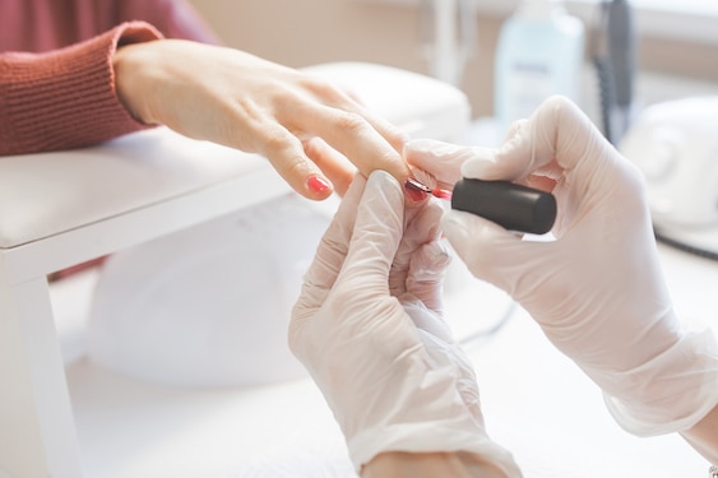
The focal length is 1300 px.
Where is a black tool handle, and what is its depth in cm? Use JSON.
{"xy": [506, 204], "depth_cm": 58.0}
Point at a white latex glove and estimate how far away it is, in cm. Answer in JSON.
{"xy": [587, 268], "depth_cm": 59.2}
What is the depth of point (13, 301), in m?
0.63
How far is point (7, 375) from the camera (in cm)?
66.1
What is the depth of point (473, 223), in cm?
59.7
